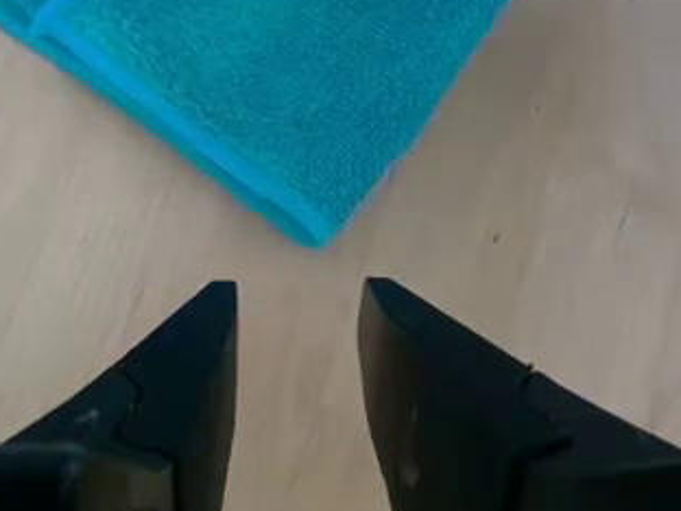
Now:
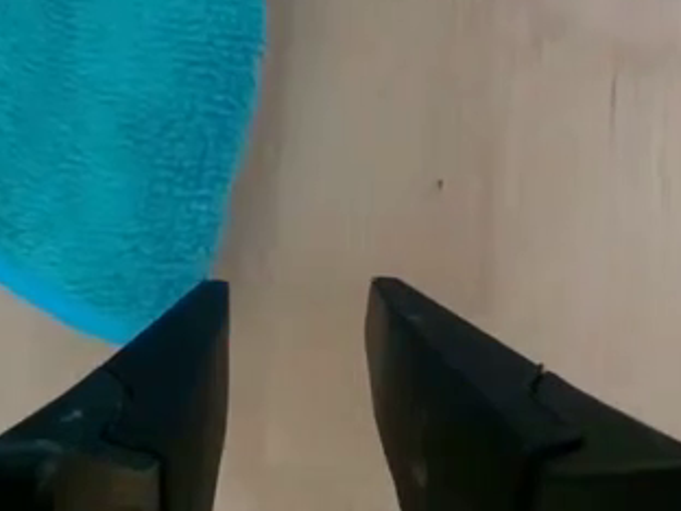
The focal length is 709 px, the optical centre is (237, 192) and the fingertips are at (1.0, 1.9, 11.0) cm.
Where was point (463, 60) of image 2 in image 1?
[532, 159]
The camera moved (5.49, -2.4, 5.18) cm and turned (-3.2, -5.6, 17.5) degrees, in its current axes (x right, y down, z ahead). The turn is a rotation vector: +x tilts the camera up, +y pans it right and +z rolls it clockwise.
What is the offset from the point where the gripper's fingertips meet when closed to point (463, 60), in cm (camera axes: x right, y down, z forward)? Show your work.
Match in image 1: (532, 159)
Lens distortion: small
Without the rotation = (532, 159) rotated by (3.2, 5.6, -17.5) degrees = (587, 14)
Disparity in x = 587 - 463 = 124 px
Pixels from centre = 587 - 237 = 350 px
Depth = (focal length * move right - pixels from centre * move ahead) / disparity = (709 * 5.49 - 350 * 5.18) / 124 = (3892.41 - 1813) / 124 = 2079.41 / 124 = 16.8 cm
Right of the camera = (x - centre x) * depth / focal length = (463 - 237) * 16.8 / 709 = 5.4 cm
Down from the camera = (y - centre y) * depth / focal length = (60 - 192) * 16.8 / 709 = -3.1 cm
From the fingertips = (right, down, depth) - fingertips = (5.4, -3.1, 16.8) - (1.0, 1.9, 11.0) = (4.4, -5.0, 5.8) cm
Would the fingertips close on that exact spot? no
